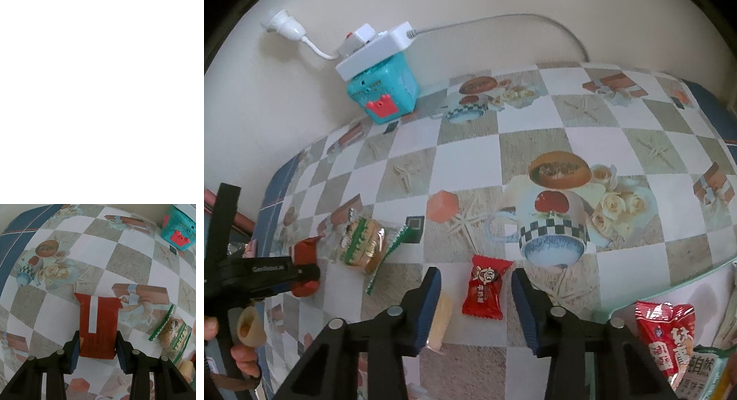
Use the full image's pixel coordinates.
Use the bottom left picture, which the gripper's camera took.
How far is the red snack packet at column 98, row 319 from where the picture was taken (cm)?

Approximately 9.9 cm

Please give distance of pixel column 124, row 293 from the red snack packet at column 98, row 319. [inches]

Approximately 2.2 in

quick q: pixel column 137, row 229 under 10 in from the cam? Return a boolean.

True

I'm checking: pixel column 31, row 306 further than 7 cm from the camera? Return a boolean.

True

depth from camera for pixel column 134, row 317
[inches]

Approximately 5.0 in

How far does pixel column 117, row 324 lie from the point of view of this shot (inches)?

Approximately 4.9 in

